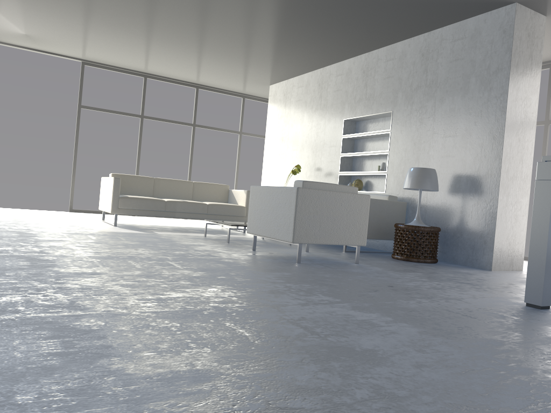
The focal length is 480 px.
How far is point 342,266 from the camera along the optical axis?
3787mm

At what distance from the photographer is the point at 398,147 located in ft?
18.3

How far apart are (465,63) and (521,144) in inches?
39.5

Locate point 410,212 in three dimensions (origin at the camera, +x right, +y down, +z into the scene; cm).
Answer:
(152, 6, 535)

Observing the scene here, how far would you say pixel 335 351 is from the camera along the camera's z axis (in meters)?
1.54

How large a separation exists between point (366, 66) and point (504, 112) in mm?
2204

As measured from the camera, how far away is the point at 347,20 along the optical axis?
5.19 metres

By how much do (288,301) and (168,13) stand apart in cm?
433

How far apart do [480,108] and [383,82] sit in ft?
4.94

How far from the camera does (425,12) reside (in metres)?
4.80

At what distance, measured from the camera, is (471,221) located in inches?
184

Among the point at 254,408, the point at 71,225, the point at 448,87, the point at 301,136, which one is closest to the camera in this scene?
the point at 254,408

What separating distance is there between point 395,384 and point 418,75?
4.73m

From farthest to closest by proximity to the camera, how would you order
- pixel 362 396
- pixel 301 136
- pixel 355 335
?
pixel 301 136, pixel 355 335, pixel 362 396

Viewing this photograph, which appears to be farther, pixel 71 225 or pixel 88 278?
pixel 71 225

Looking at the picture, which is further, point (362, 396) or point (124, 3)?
point (124, 3)

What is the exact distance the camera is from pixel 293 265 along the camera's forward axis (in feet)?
11.7

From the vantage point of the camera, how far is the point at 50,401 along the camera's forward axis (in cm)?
101

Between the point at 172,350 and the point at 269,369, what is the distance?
30 cm

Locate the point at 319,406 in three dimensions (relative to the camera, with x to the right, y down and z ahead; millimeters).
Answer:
(103, 464, 1107)

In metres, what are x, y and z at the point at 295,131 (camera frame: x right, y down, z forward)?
(0.31, -1.19, 7.58)

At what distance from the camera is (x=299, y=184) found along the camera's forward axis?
3.82 metres

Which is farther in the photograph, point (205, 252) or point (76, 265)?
point (205, 252)
